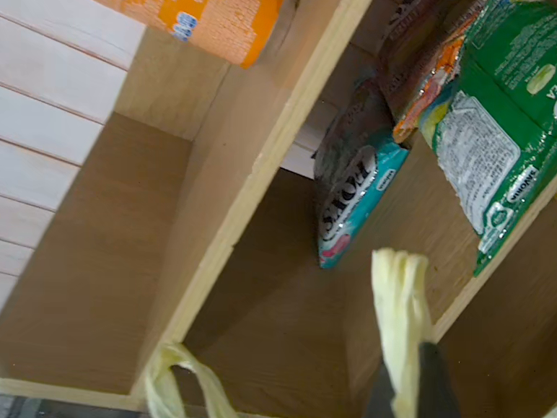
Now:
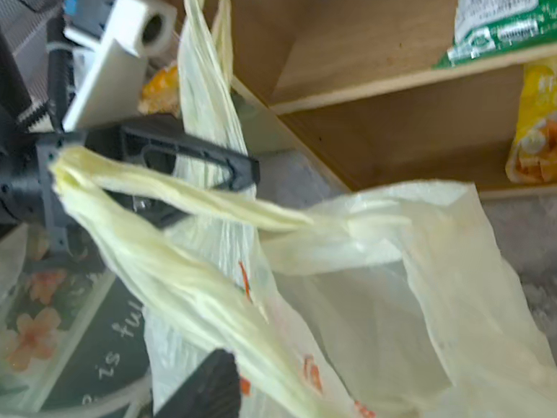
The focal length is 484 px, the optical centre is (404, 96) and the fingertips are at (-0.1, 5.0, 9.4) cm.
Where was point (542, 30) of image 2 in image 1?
[540, 168]
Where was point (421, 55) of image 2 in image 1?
[460, 264]
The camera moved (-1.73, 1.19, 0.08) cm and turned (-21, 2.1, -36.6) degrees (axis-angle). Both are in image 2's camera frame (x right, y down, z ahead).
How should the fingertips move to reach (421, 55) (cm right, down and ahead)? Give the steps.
In image 1: (460, 264)
Lens distortion: small, but non-square pixels can throw off triangulation
Estimated depth ≈ 32.9 cm
Right of the camera ≈ 1.2 cm
Down from the camera ≈ -2.6 cm
From the fingertips = (right, down, depth) − fingertips = (1.2, -2.6, 32.9) − (-0.1, 5.0, 9.4) = (1.3, -7.6, 23.5) cm
If I closed now, would that point be between the fingertips? no
